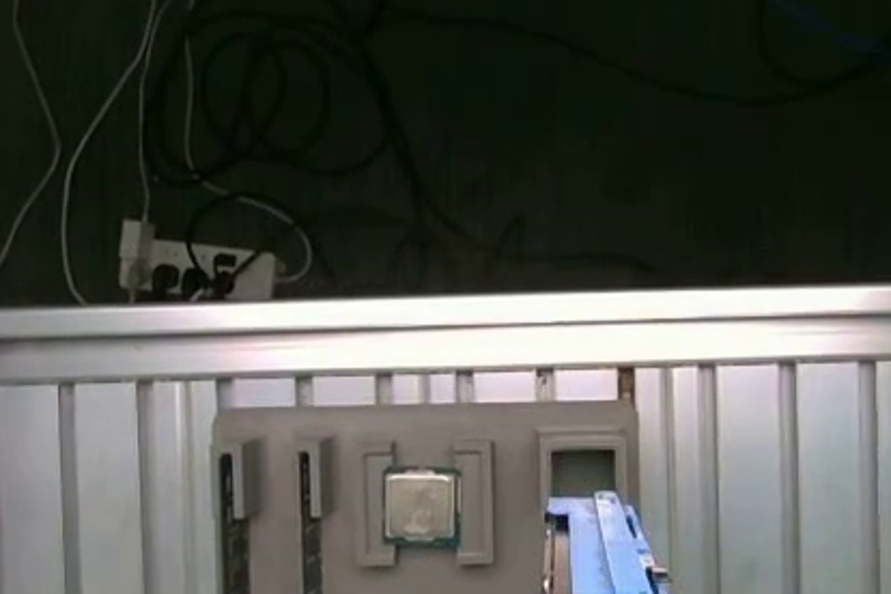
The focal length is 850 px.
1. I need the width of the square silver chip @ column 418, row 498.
3.4 cm.
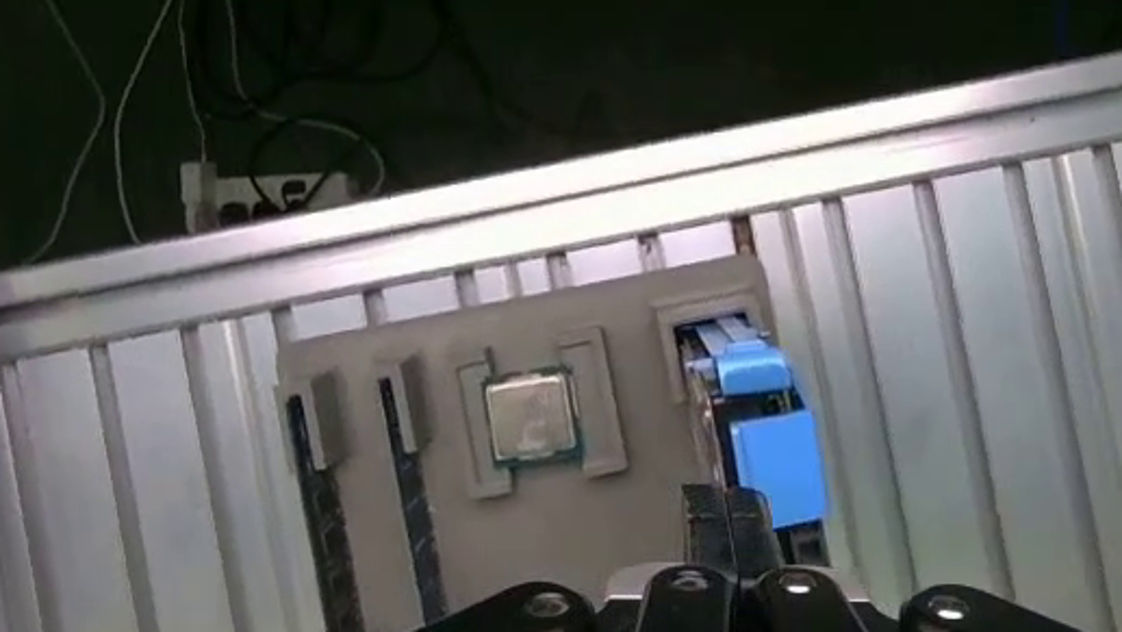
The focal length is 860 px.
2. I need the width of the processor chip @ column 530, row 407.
3.5 cm.
